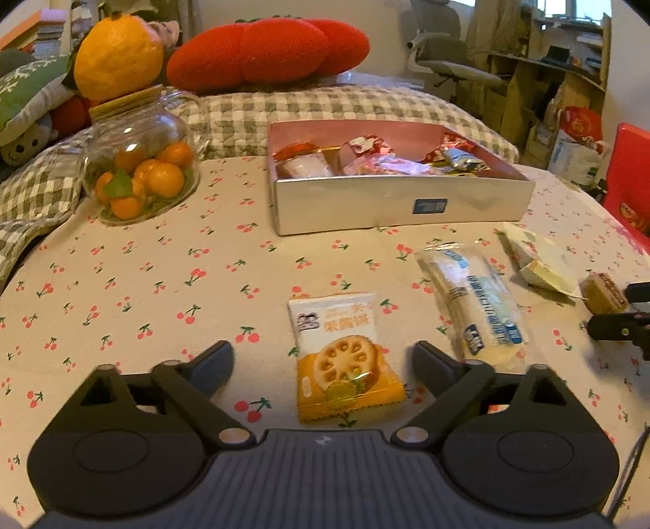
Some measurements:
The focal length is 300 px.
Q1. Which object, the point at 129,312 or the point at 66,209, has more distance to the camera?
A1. The point at 66,209

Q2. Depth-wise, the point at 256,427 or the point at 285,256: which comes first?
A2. The point at 256,427

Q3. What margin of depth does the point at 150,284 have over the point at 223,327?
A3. Around 1.0 inches

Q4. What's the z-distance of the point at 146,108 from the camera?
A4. Around 9.0 inches

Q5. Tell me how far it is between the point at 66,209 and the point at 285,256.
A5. Around 10.7 inches

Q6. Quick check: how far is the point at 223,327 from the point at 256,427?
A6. Around 2.6 inches

